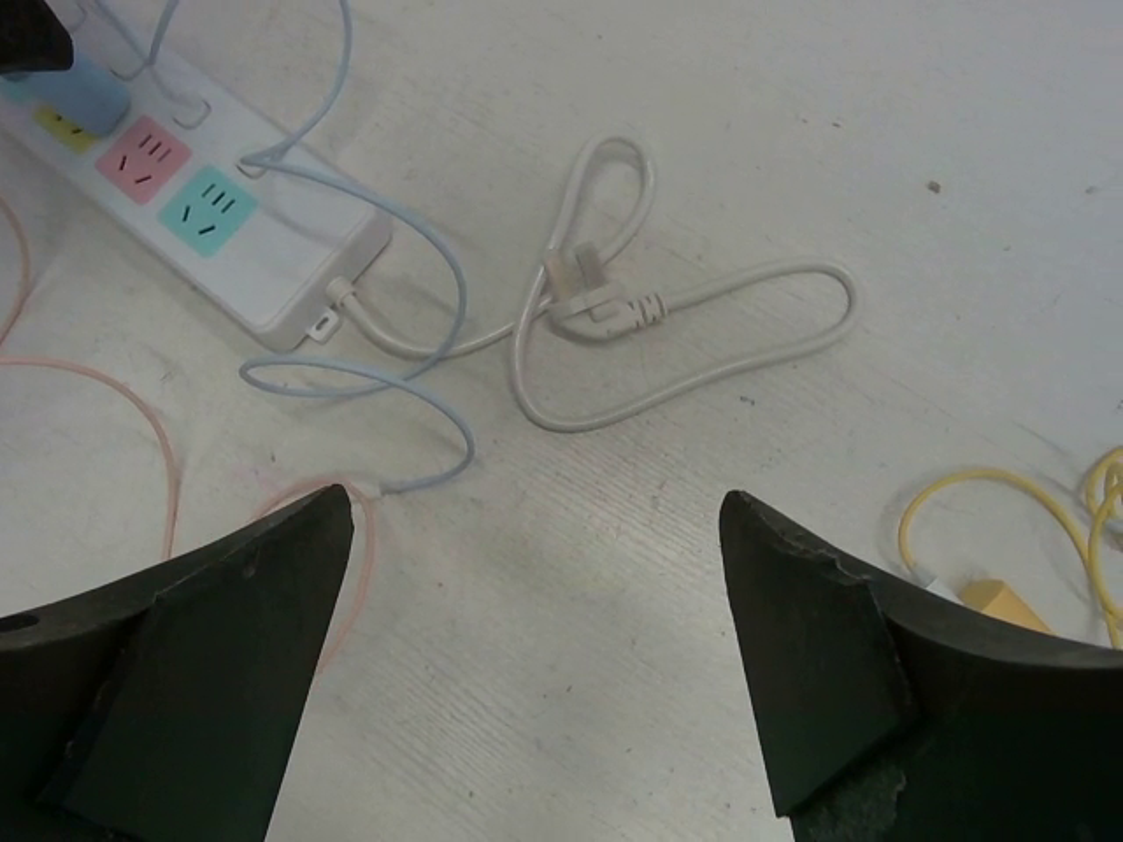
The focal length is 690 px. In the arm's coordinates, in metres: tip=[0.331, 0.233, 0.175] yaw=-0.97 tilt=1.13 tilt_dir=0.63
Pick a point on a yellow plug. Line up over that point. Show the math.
Yellow plug: at (992, 597)
Spot straight below the gripper: (562, 554)
Error right in the picture ≈ 0.171 m
Error up in the picture ≈ -0.018 m
Picture right, in the arm's axes = (cos(yaw), sin(yaw)) = (cos(-0.97), sin(-0.97)) = (0.565, -0.825)
Picture up, in the arm's axes = (-sin(yaw), cos(yaw)) = (0.825, 0.565)
Move = error right × picture right + error up × picture up = 0.171 × (0.565, -0.825) + (-0.018) × (0.825, 0.565) = (0.082, -0.151) m
Target = tip + move = (0.331, 0.233) + (0.082, -0.151) = (0.413, 0.082) m
Length of the move = √(0.082² + (-0.151)²) = 0.172 m
Lined up already (within 0.02 m)? 0.172 ≥ 0.02, so no
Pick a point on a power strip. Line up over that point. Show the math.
Power strip: at (258, 241)
Spot straight below the gripper: (562, 554)
Error right in the picture ≈ -0.134 m
Error up in the picture ≈ 0.132 m
Picture right, in the arm's axes = (cos(yaw), sin(yaw)) = (cos(-0.97), sin(-0.97)) = (0.565, -0.825)
Picture up, in the arm's axes = (-sin(yaw), cos(yaw)) = (0.825, 0.565)
Move = error right × picture right + error up × picture up = -0.134 × (0.565, -0.825) + 0.132 × (0.825, 0.565) = (0.033, 0.185) m
Target = tip + move = (0.331, 0.233) + (0.033, 0.185) = (0.364, 0.418) m
Length of the move = √(0.033² + 0.185²) = 0.188 m
Lined up already (within 0.02 m)? 0.188 ≥ 0.02, so no
